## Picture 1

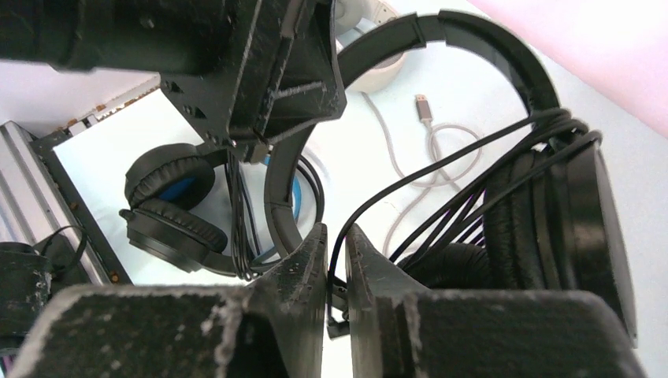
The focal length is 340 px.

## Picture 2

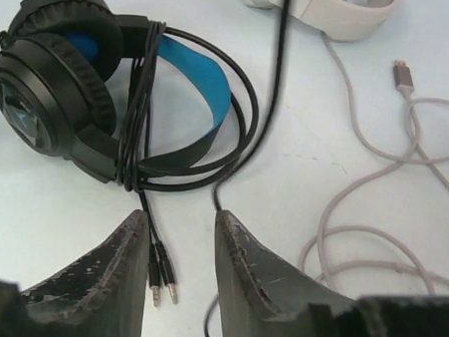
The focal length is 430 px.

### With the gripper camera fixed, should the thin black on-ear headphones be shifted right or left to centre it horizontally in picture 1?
left

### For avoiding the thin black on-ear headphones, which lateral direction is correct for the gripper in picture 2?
right

